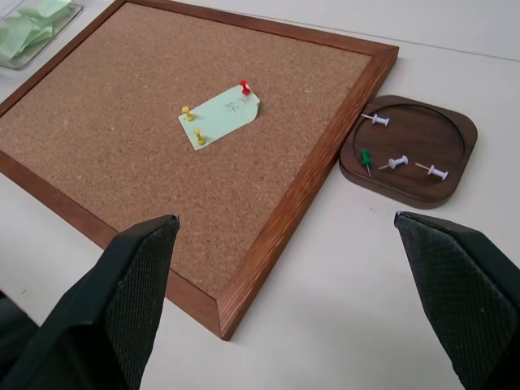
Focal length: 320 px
Given the green note and the tray, the farther one from the lens is the green note.
To grasp the tray, the gripper must open about 88 mm.
Measured along its longest side, the green note is about 75 mm.
